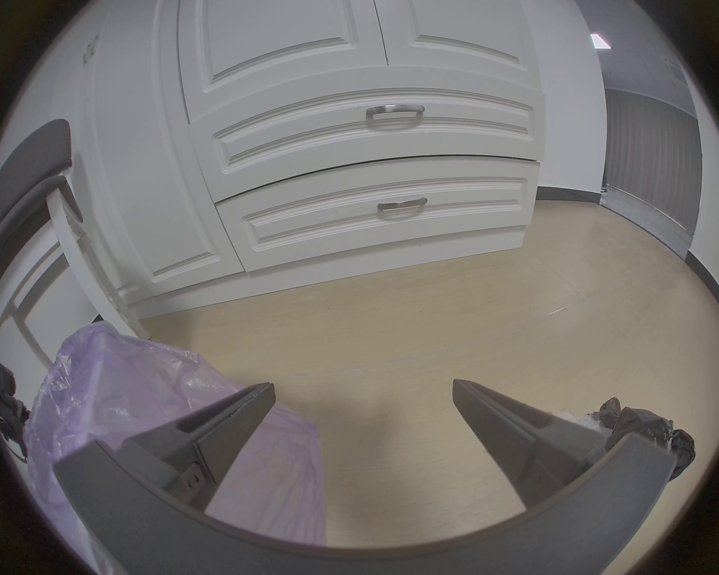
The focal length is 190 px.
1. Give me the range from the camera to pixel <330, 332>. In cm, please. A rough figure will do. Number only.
36
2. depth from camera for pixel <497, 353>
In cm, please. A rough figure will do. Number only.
26
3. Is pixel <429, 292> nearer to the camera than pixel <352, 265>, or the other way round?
pixel <429, 292>
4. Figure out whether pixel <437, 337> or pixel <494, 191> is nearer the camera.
pixel <437, 337>
